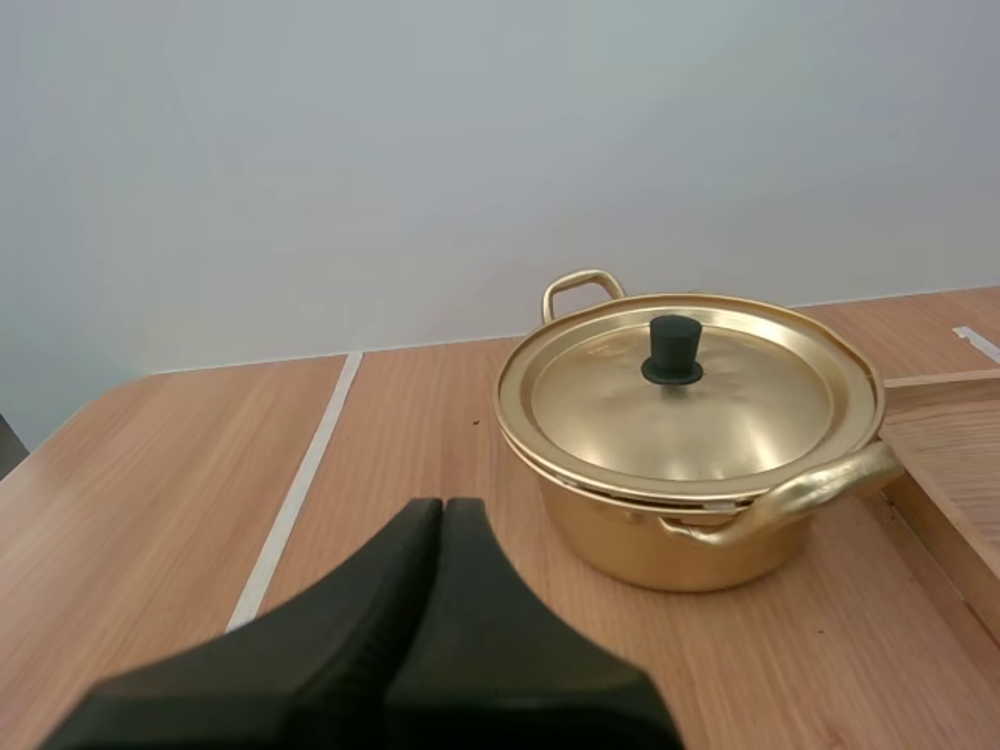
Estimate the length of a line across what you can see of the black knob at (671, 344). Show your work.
Real size: about 3.2 cm
Endpoints: (671, 314), (671, 385)
Size in the image = 385 - 314 = 71 px
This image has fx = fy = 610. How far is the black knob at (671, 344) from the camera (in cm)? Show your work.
Depth = focal length * real size / size in the image = 610 * 3.2 / 71 = 27.5 cm
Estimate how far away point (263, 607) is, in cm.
28.9
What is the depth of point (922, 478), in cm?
27.4
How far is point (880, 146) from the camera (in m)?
0.420
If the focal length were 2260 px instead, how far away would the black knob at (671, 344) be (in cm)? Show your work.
Depth = focal length * real size / size in the image = 2260 * 3.2 / 71 = 101.9 cm
